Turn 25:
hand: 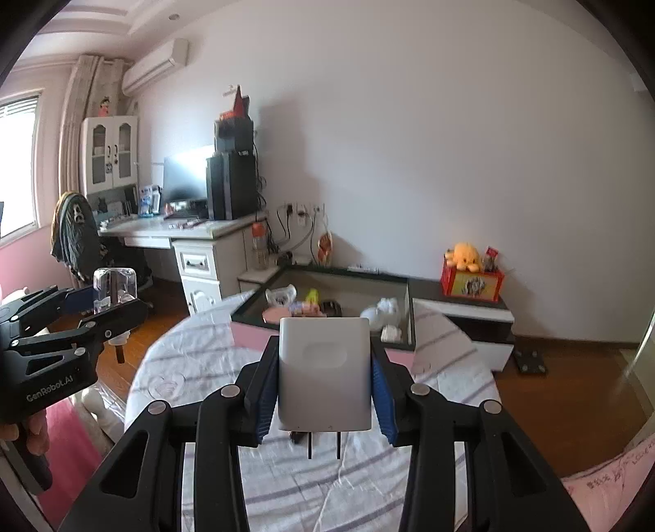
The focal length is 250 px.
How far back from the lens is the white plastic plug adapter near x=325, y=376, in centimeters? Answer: 9.4
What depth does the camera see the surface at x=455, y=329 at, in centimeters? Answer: 41.8
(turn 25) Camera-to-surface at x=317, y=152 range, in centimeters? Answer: 130.7
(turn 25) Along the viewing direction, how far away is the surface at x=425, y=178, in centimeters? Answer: 119.9
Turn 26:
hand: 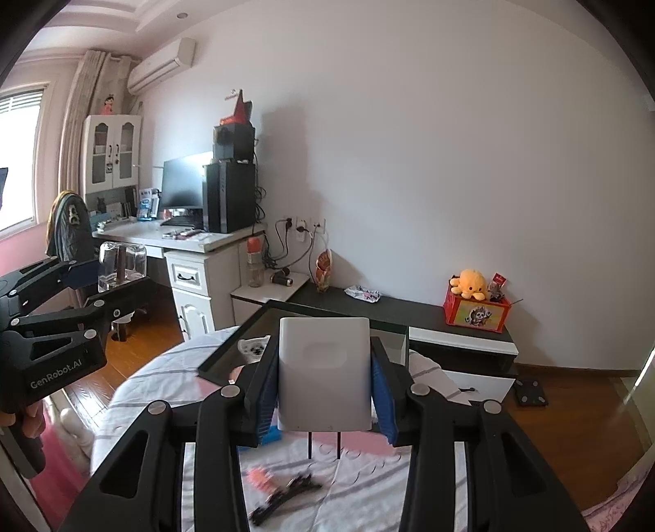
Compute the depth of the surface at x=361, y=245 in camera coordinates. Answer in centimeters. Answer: 134.0
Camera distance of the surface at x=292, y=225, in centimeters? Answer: 141.9
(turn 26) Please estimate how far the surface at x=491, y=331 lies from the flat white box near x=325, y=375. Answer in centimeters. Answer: 129.0
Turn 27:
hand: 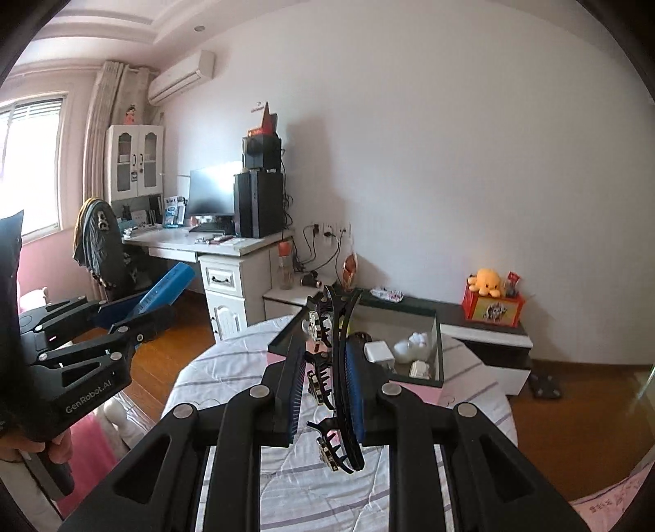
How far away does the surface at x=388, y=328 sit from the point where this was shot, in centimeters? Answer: 53.2
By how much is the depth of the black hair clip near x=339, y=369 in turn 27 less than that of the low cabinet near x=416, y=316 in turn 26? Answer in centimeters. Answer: 107.9
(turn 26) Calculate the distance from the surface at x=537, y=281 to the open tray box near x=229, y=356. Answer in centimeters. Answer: 155.2
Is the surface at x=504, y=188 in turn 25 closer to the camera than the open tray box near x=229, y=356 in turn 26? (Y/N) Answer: N.
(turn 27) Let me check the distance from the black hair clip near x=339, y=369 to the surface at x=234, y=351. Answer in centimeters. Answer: 39.9
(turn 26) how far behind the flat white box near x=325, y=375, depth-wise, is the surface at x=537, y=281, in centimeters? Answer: 96.8
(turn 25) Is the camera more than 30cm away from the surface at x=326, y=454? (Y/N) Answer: N.
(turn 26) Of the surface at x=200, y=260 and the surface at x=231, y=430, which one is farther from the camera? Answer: surface at x=200, y=260
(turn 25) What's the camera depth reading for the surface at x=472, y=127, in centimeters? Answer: 100.4
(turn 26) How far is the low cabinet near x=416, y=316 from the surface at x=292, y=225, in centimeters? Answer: 83.9
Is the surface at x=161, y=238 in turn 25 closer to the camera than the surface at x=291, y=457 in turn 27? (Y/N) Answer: N.
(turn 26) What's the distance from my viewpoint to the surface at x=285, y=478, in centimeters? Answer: 21.7
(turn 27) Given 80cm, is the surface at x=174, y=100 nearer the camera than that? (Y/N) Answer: N.
